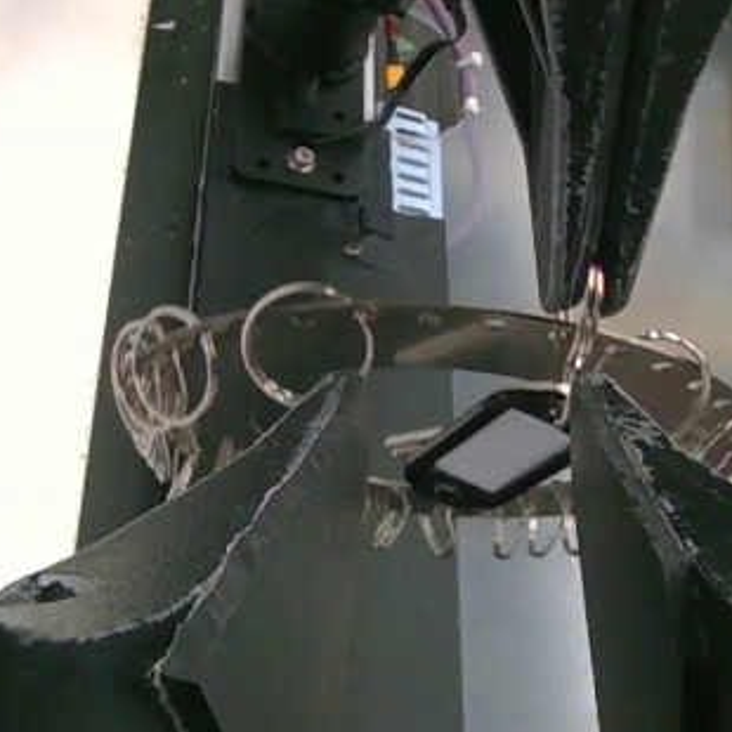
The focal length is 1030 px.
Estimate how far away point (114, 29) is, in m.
0.53
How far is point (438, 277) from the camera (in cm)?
54.0
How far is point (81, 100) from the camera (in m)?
0.50
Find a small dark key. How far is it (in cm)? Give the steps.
Position in the image: (497, 449)
Edge pixels: (469, 410), (520, 495)
Size in pixels = sqrt((520 - 469)^2 + (495 - 410)^2) = 99 px
True size: about 1.7 cm
Depth = focal length * true size / size in pixels = 1030 * 1.7 / 99 = 17.7 cm
